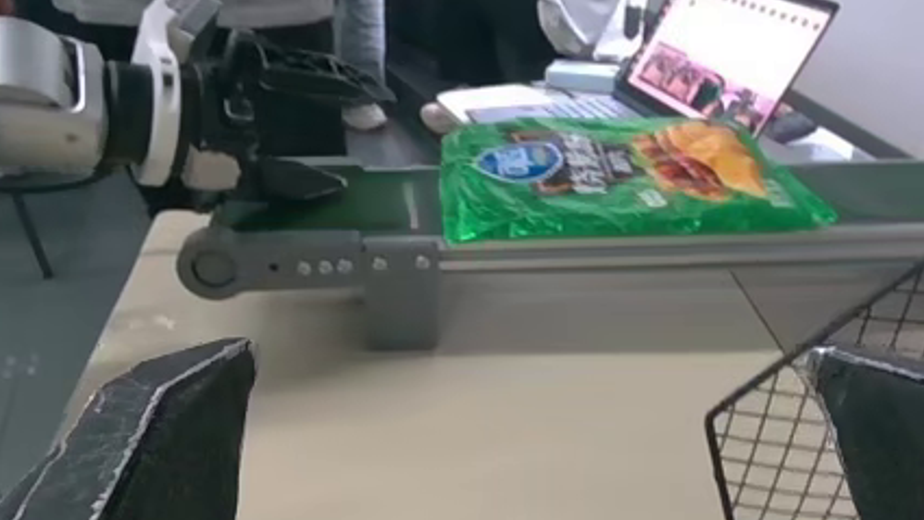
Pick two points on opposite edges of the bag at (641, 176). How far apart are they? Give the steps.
Real span ~ 23.3 cm
Endpoints: (441, 183), (787, 172)
Span in pixels = sqrt((787 - 441)**2 + (183 - 172)**2) = 346 px
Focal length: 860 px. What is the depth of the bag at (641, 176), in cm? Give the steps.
Distance = focal length * real span / span in pixels = 860 * 23.3 / 346 = 57.9 cm
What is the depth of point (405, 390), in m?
0.470
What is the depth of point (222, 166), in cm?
44.8
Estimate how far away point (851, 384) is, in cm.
9.6
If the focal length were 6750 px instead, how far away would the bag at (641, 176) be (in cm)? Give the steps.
Distance = focal length * real span / span in pixels = 6750 * 23.3 / 346 = 454.6 cm
